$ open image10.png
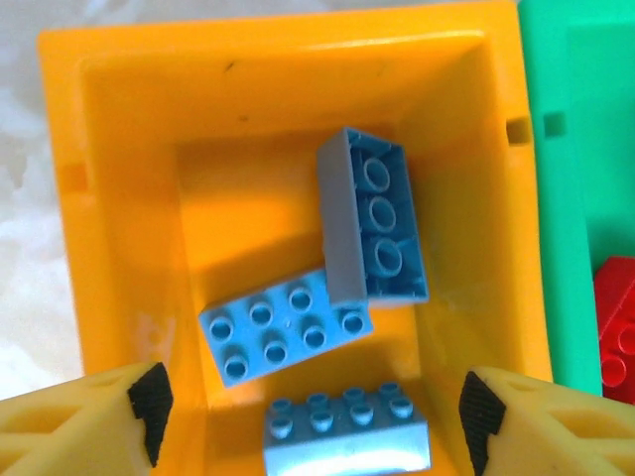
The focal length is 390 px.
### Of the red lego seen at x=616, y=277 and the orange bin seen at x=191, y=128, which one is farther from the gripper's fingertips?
The red lego.

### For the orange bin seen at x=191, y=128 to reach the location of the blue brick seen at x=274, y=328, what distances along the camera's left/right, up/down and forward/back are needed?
Right 3.0 centimeters, then down 7.6 centimeters, then forward 0.8 centimeters.

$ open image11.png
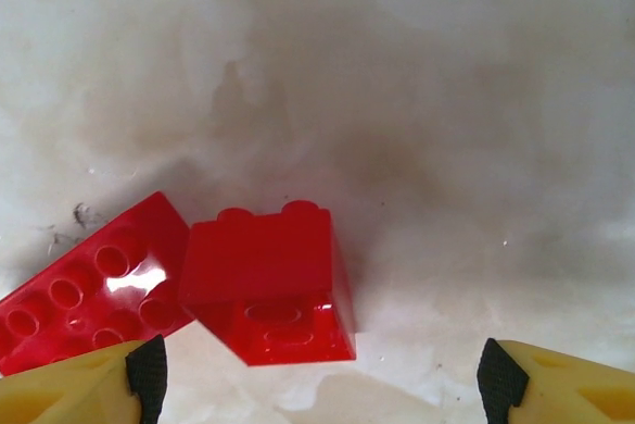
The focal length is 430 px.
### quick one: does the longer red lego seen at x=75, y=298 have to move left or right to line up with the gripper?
Right.

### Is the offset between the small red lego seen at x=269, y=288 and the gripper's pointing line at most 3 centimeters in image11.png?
Yes.

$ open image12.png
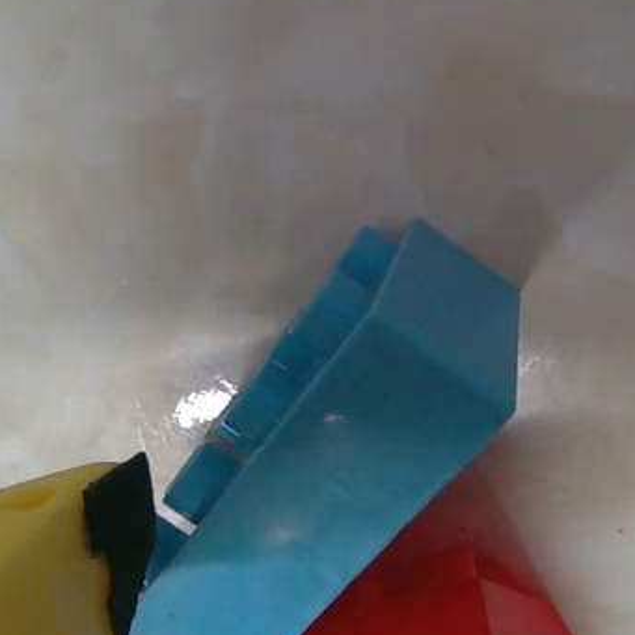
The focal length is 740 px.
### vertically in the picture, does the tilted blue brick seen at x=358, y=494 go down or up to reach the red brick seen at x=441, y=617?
Down.

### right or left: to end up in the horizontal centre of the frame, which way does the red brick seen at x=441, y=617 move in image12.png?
Left.

